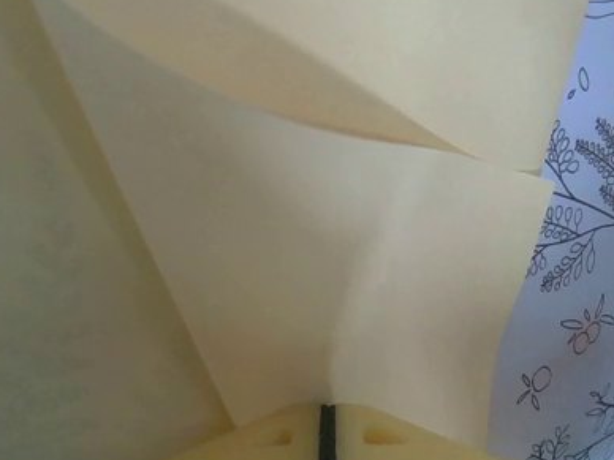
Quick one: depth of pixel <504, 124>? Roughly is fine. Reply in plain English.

Estimated at 102 mm.

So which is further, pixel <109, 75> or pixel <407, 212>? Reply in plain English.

The farther one is pixel <407, 212>.

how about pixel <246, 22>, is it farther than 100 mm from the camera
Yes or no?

No

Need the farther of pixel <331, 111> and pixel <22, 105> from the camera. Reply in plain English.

Pixel <331, 111>, I'd say.

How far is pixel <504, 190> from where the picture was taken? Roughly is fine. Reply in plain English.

Maybe 106 mm.

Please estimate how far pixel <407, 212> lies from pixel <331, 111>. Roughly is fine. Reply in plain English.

22 mm

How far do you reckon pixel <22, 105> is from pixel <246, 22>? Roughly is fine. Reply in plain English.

~28 mm

